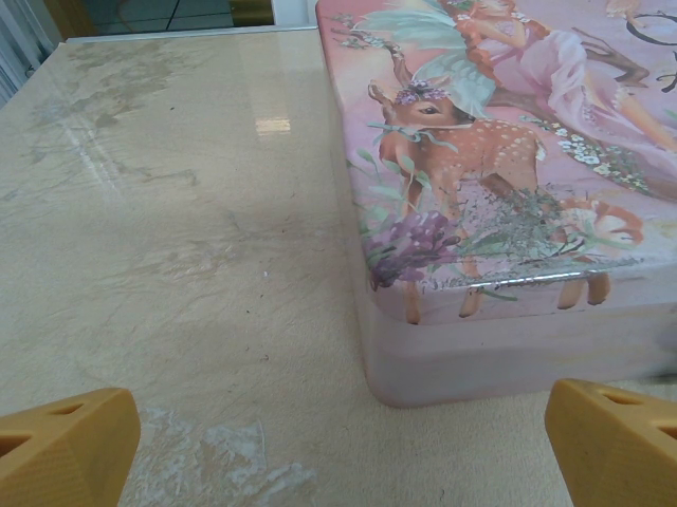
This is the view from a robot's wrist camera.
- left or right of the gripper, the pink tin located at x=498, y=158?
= right
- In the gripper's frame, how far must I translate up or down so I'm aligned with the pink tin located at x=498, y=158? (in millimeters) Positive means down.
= -44
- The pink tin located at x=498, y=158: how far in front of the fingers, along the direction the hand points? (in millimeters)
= 48
